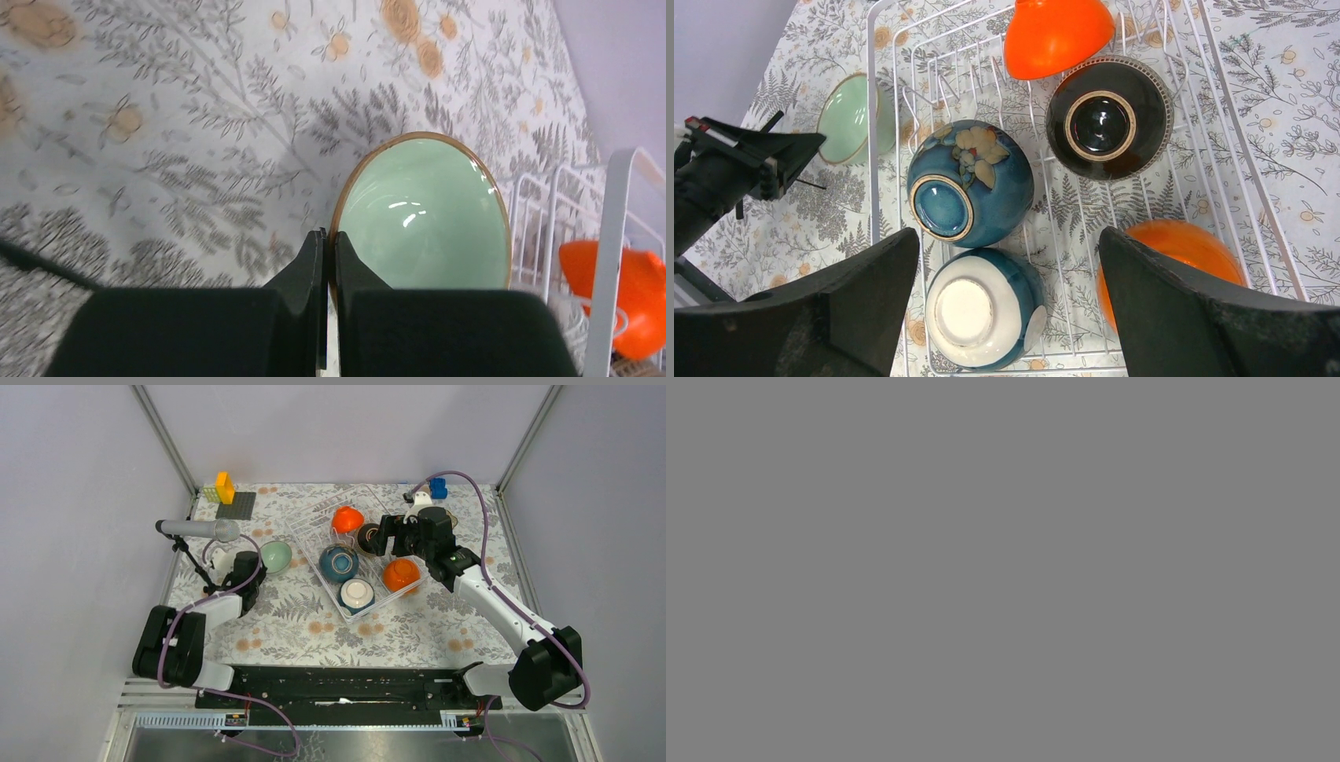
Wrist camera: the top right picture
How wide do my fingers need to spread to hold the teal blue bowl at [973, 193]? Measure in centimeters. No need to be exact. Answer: 11 cm
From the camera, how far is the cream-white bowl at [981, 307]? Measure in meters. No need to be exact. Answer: 0.28 m
